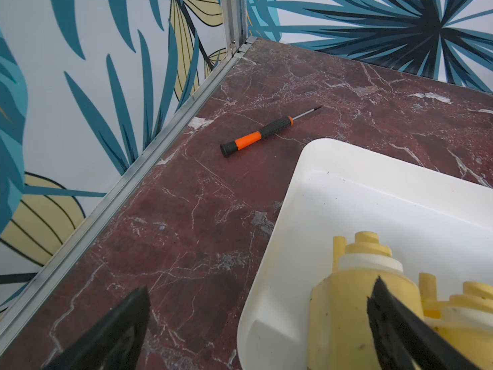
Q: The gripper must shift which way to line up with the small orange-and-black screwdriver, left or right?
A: right
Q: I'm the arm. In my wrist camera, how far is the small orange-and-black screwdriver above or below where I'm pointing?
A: 0.3 inches up
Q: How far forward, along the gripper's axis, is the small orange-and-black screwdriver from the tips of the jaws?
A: ~8.0 inches
